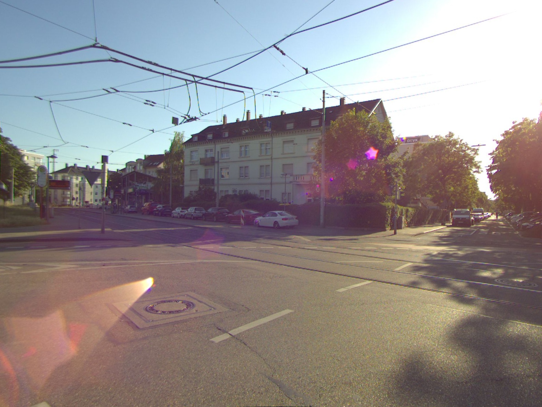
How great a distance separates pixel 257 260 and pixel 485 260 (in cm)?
703

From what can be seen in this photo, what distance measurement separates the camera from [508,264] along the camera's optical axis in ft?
31.7

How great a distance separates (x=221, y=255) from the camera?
10.1 meters

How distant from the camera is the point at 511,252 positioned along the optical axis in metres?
12.6

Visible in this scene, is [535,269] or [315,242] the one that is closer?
[535,269]

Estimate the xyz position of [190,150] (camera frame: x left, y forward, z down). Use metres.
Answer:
(15.54, 65.07, -9.85)

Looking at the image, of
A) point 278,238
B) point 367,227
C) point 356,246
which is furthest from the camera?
point 367,227

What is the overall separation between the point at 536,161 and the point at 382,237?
16.9m

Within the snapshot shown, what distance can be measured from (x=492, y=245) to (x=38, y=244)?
745 inches

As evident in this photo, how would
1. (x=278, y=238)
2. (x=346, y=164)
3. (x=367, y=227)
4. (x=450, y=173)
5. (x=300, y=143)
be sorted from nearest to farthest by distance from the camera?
(x=278, y=238)
(x=367, y=227)
(x=346, y=164)
(x=300, y=143)
(x=450, y=173)

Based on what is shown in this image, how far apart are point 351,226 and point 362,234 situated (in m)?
4.64

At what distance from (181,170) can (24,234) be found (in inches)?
2199

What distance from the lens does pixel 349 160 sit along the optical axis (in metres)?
29.7

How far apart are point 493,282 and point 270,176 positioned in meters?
47.4

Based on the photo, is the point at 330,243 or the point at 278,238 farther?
the point at 278,238

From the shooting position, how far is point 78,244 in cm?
1236

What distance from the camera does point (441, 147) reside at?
56.8 metres

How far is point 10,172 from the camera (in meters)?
73.0

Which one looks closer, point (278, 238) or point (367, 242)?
point (367, 242)

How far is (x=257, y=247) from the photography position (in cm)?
1245

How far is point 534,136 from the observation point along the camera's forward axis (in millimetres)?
20874

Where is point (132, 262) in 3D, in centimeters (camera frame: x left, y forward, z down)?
(355, 868, 147)

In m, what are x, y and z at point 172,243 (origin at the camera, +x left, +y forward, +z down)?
(3.99, 13.58, 1.54)
